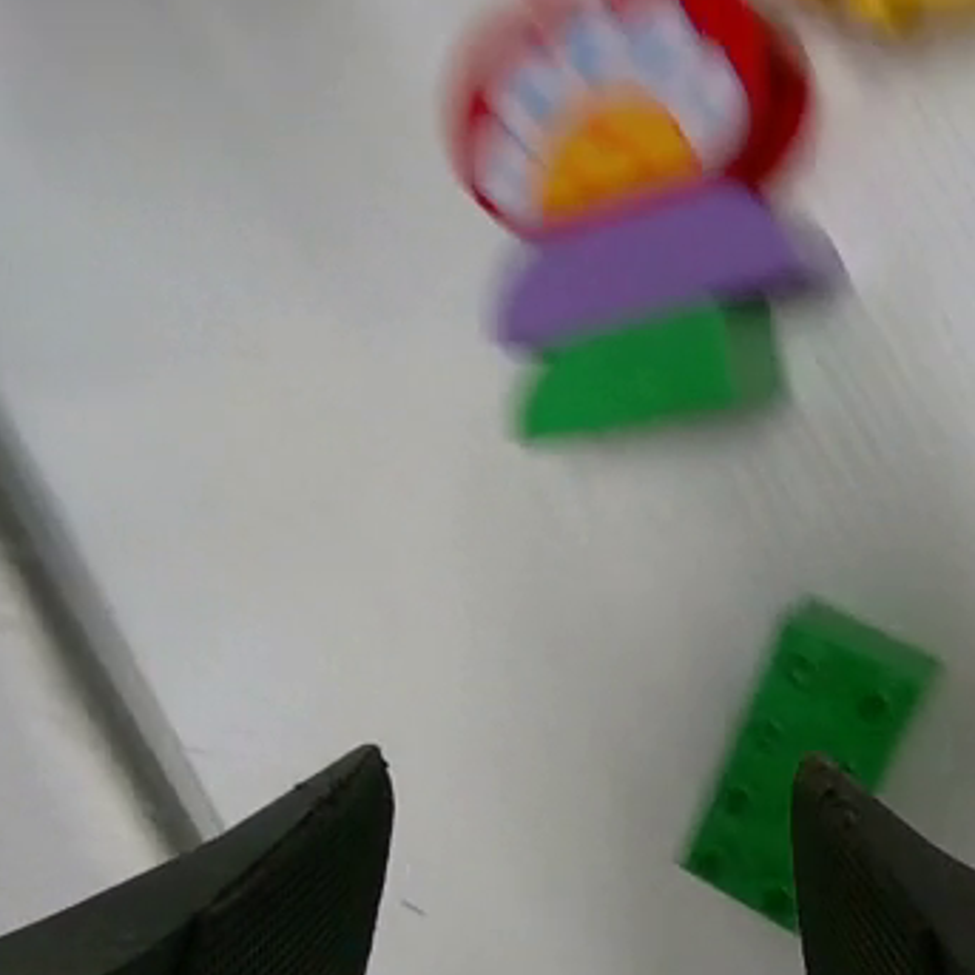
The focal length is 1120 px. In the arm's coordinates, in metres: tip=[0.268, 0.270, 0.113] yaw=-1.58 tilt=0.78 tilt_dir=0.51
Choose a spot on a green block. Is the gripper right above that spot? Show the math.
Green block: at (839, 695)
Spot straight below the gripper: (779, 659)
Offset right in the picture ≈ 0.012 m
Offset up in the picture ≈ -0.006 m
Picture right, in the arm's axes = (cos(yaw), sin(yaw)) = (cos(-1.58), sin(-1.58)) = (-0.009, -1.000)
Picture up, in the arm's axes = (-sin(yaw), cos(yaw)) = (1.000, -0.009)
Move = offset right × picture right + offset up × picture up = 0.012 × (-0.009, -1.000) + (-0.006) × (1.000, -0.009) = (-0.006, -0.012) m
New position = tip + move = (0.268, 0.270) + (-0.006, -0.012) = (0.262, 0.258) m
Distance to move = √((-0.006)² + (-0.012)²) = 0.013 m
Lined up (within 0.02 m)? 0.013 < 0.02, so yes
